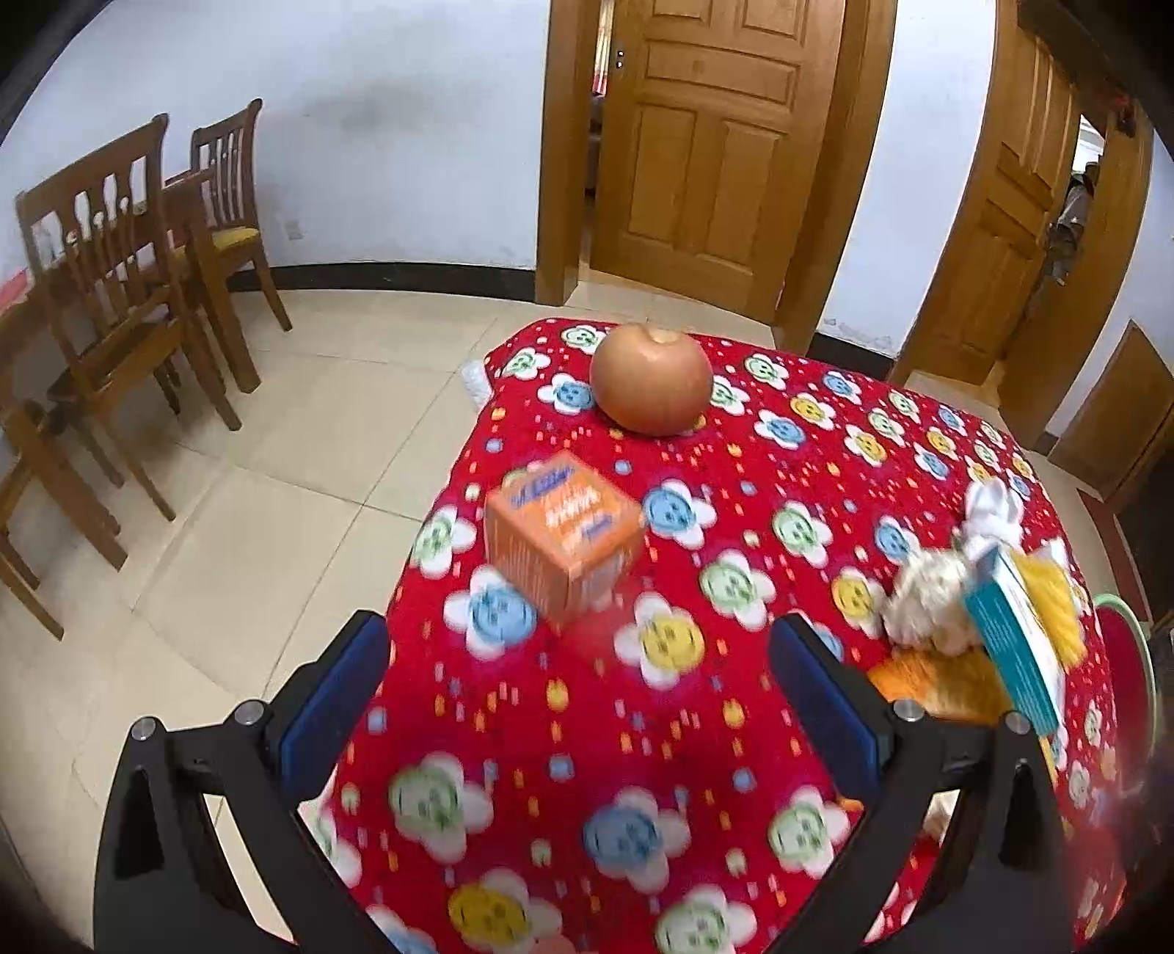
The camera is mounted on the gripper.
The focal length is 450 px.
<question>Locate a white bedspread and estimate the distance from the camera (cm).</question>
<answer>I'd need a view that shows the white bedspread, and this one doesn't.</answer>
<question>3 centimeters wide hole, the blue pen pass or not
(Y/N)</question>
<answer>No blue pen in view, so I can't say.</answer>
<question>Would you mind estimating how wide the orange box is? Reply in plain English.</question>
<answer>Just about 6.1 centimeters.</answer>
